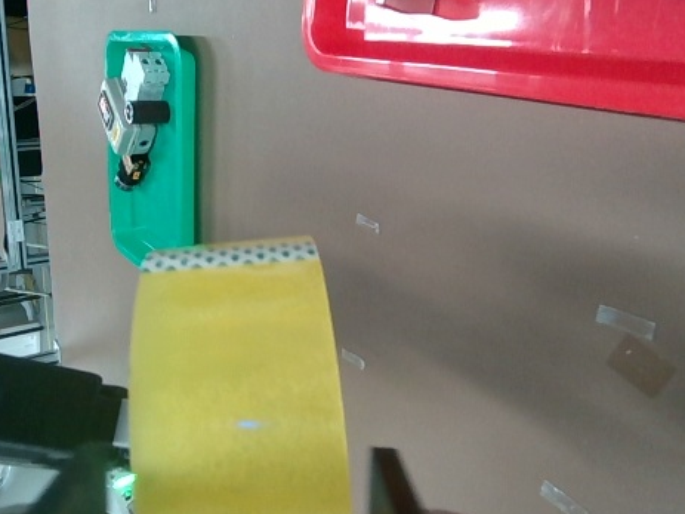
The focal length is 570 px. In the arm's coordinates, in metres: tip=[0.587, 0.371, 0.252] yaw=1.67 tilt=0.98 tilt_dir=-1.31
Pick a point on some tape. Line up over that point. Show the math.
Tape: at (237, 409)
Spot straight below the gripper: (651, 300)
Gap right in the picture ≈ 0.012 m (measured in the arm's xy plane; from this camera angle, the point appears left of the landing spot)
Gap up in the picture ≈ 0.027 m (measured in the arm's xy plane; from this camera angle, the point appears below the landing spot)
Picture right, in the arm's axes = (cos(yaw), sin(yaw)) = (cos(1.67), sin(1.67)) = (-0.099, 0.995)
Picture up, in the arm's axes = (-sin(yaw), cos(yaw)) = (-0.995, -0.099)
Move = gap right × picture right + gap up × picture up = 0.012 × (-0.099, 0.995) + 0.027 × (-0.995, -0.099) = (-0.028, 0.009) m
Target = tip + move = (0.587, 0.371) + (-0.028, 0.009) = (0.559, 0.380) m
Distance to move = √((-0.028)² + 0.009²) = 0.029 m
Lined up before moving (within 0.02 m)? 0.029 ≥ 0.02, so no
